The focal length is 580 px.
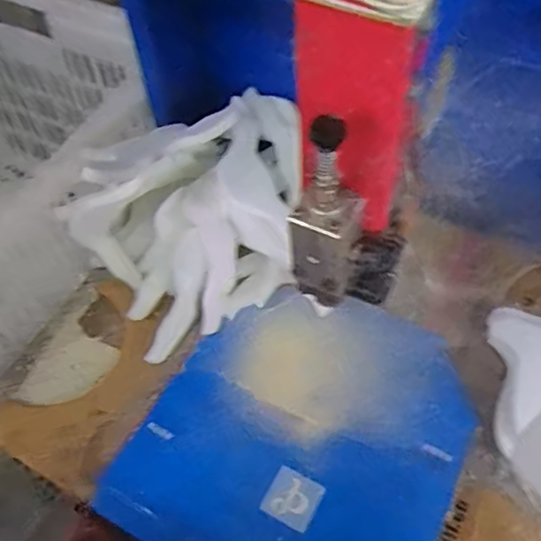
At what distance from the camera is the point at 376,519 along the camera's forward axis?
52.6cm

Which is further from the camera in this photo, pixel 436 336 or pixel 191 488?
pixel 436 336

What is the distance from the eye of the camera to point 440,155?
2.119ft

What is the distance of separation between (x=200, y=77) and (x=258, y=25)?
13.2cm

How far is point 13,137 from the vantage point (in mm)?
1072

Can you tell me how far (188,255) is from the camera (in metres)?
0.65

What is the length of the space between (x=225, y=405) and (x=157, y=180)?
0.833 ft

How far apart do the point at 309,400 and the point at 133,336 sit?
0.695 ft

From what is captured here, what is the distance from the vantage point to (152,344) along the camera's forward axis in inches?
25.07

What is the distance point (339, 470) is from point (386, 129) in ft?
1.20

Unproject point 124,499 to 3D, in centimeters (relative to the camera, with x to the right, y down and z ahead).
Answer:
(-13.9, 21.8, 54.9)

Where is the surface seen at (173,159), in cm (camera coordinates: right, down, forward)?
(-10.5, -12.1, 62.9)

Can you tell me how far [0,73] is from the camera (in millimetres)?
938

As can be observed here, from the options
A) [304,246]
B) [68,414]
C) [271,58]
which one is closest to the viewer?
[304,246]

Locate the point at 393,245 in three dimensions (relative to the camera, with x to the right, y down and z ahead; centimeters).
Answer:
(7.4, -1.5, 34.8)

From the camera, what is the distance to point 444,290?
654 millimetres

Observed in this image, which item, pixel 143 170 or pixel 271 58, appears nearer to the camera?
pixel 143 170

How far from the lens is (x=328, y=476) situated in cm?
55.1

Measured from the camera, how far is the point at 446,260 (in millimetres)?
679

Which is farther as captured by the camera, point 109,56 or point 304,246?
point 109,56

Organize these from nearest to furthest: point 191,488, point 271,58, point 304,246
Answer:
point 304,246 < point 191,488 < point 271,58

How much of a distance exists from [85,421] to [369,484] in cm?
29.2

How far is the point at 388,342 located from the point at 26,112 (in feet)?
2.52
